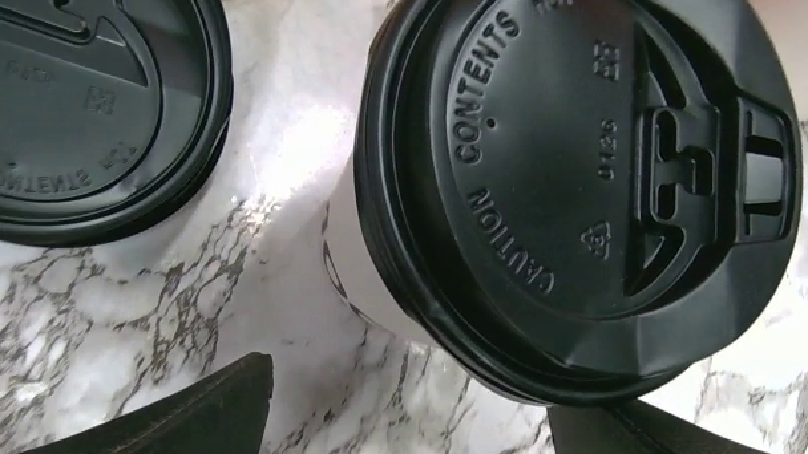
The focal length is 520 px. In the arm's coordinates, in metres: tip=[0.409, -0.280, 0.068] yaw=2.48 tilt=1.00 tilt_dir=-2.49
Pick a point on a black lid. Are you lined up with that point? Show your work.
Black lid: pixel (580, 203)
Spot straight below the gripper: (406, 367)
Gap right in the image: about 0.006 m
Gap up in the image: about 0.030 m
Image right, in the arm's axes = (cos(yaw), sin(yaw)) = (cos(2.48), sin(2.48)) = (-0.789, 0.614)
Image up, in the arm's axes = (-sin(yaw), cos(yaw)) = (-0.614, -0.789)
Move = gap right * image right + gap up * image up = 0.006 * (-0.789, 0.614) + 0.030 * (-0.614, -0.789) = (-0.023, -0.020) m
New position = tip + move = (0.409, -0.280) + (-0.023, -0.020) = (0.386, -0.300) m
Distance to move = sqrt((-0.023)^2 + (-0.020)^2) = 0.030 m
Lined up (within 0.02 m)? 0.030 >= 0.02, so no
